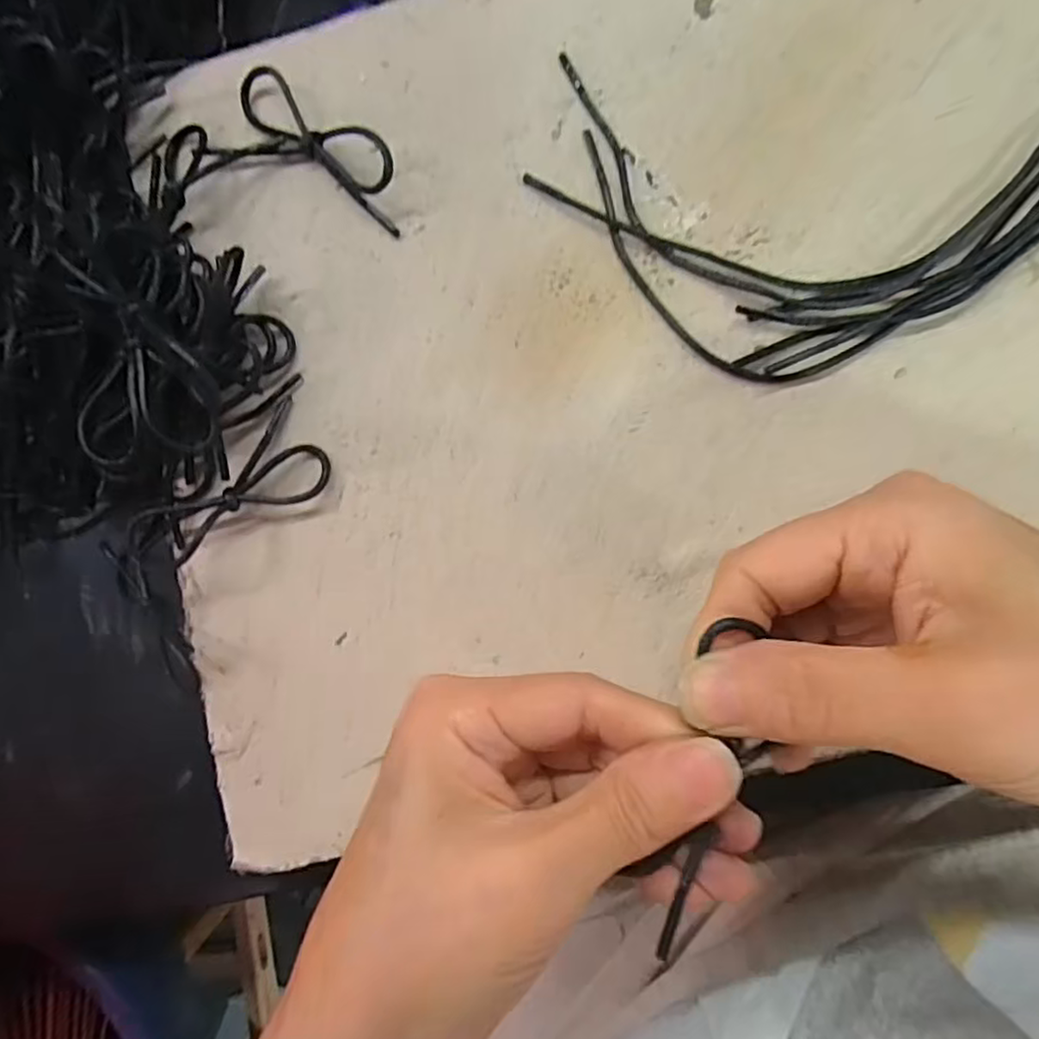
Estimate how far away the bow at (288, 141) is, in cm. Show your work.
Opposite edges: (177, 181), (400, 230)
Physical size ≈ 8.1 cm
Size in the image = √((400 - 177)² + (230 - 181)²) = 228 px
Focal length ≈ 670 px
Depth = focal length · physical size / size in the image = 670 · 8.1 / 228 = 23.8 cm
